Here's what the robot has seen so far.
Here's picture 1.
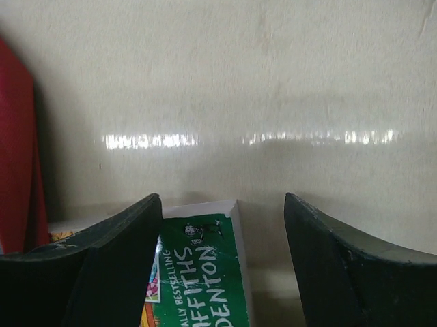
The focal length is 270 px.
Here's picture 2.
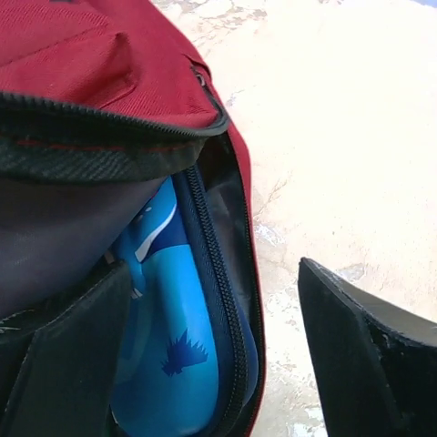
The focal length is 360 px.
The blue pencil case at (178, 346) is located 3.7 centimeters from the end effector's fingertips.
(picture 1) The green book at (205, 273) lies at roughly 14.1 centimeters from the camera.
